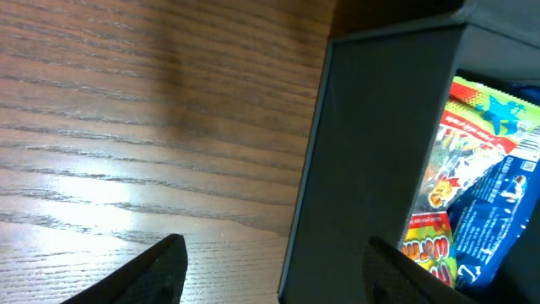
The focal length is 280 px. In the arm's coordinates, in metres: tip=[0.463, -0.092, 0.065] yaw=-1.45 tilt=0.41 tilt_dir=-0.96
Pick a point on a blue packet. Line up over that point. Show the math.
Blue packet: at (490, 211)
Going straight down, the gripper lands at: (227, 178)
Gap right in the picture ≈ 0.187 m
Gap up in the picture ≈ -0.036 m
Picture right, in the arm's axes = (cos(yaw), sin(yaw)) = (cos(-1.45), sin(-1.45)) = (0.121, -0.993)
Picture up, in the arm's axes = (-sin(yaw), cos(yaw)) = (0.993, 0.121)
Move = gap right × picture right + gap up × picture up = 0.187 × (0.121, -0.993) + (-0.036) × (0.993, 0.121) = (-0.013, -0.190) m
New position = tip + move = (0.463, -0.092) + (-0.013, -0.190) = (0.450, -0.282) m
Distance to move = √((-0.013)² + (-0.190)²) = 0.190 m
Lined up before moving (within 0.02 m)? 0.190 ≥ 0.02, so no
